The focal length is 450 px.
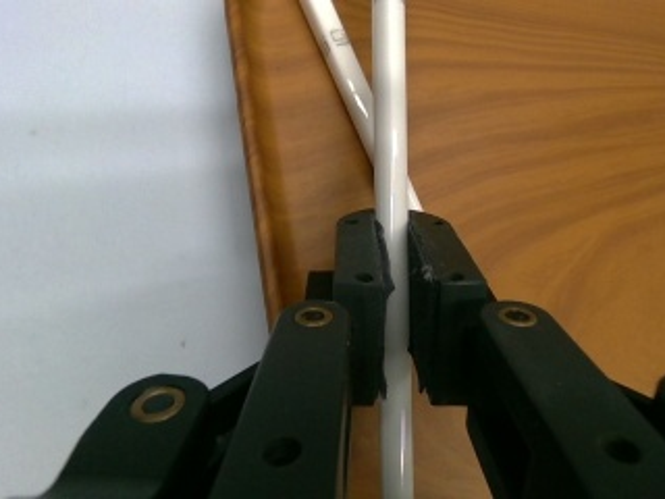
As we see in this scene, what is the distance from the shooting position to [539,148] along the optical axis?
13.3 cm

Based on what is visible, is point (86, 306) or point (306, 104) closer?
point (86, 306)

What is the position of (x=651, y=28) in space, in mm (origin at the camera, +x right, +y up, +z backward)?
(118, 82, -159)

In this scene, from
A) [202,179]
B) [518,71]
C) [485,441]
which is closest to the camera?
[485,441]

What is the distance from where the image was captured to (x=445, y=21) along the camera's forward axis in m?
0.138

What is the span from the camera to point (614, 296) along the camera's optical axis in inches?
4.89

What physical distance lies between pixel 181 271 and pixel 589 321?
108 mm

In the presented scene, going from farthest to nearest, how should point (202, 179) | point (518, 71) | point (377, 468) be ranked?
1. point (518, 71)
2. point (202, 179)
3. point (377, 468)

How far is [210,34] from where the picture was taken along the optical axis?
123 mm

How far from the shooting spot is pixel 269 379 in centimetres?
6.0

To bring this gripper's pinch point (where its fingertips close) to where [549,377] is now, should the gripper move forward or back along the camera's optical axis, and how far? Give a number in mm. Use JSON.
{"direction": "back", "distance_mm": 54}

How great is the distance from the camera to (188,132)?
0.115 metres

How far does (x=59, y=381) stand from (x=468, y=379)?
0.267 feet

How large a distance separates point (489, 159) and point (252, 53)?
0.071 metres

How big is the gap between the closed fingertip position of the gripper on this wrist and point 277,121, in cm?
4.7

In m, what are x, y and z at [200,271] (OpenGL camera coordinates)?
(-0.030, -0.005, -0.106)

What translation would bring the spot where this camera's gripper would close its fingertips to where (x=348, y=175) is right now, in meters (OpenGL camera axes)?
(-0.013, 0.021, -0.006)

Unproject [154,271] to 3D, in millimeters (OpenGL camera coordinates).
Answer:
(-40, -5, -104)

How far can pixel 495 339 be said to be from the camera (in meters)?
0.065

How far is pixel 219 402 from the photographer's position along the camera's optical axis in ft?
0.214

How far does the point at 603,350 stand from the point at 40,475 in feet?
0.444

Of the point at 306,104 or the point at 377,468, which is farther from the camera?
the point at 306,104

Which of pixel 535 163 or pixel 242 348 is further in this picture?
pixel 535 163

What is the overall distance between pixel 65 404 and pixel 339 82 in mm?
99

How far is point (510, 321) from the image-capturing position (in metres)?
0.068

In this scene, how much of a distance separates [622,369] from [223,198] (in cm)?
11.6

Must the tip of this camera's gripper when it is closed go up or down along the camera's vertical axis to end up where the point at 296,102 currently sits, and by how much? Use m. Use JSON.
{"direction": "up", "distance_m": 0.041}
